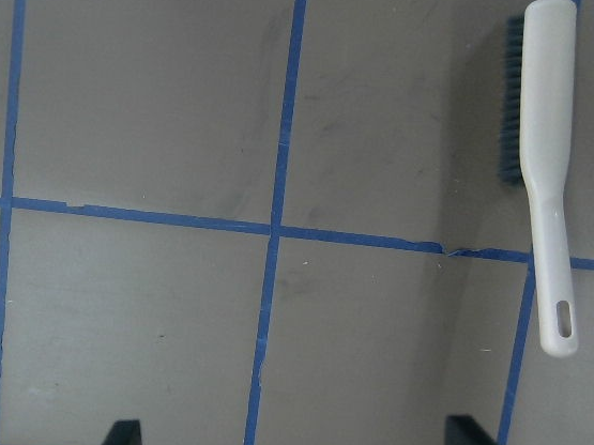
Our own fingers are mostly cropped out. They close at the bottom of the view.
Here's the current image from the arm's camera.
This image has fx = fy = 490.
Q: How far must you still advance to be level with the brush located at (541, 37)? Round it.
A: 24 centimeters
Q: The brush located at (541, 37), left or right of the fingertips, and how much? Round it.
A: right by 21 centimeters
